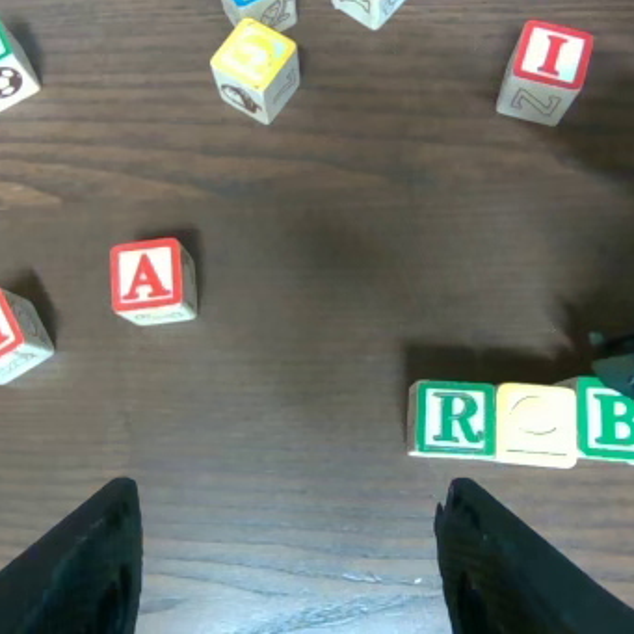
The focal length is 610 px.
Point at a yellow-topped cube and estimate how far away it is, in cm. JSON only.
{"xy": [253, 64], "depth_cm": 27.4}
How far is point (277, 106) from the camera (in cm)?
29.5
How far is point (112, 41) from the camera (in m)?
0.32
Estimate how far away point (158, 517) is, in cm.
26.2
